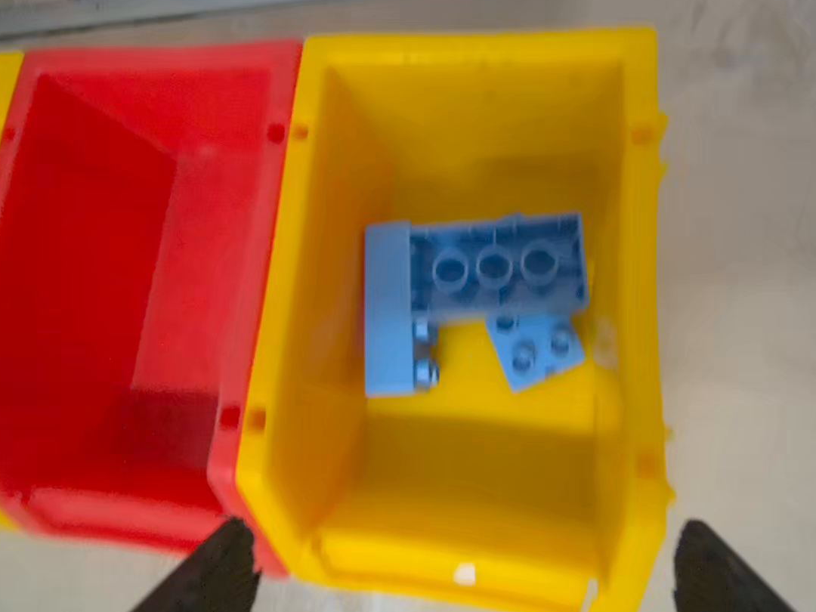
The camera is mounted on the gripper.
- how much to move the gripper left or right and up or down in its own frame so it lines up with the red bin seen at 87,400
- Left 16.4 centimeters, down 6.1 centimeters.
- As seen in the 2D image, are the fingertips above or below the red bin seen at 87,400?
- Below.
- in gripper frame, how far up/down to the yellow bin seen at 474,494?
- Down 8.3 centimeters.
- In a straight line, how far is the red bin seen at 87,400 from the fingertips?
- 21.0 centimeters.
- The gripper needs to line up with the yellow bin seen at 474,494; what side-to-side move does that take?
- Right 0.6 centimeters.
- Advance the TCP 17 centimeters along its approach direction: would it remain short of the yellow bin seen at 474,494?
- No.
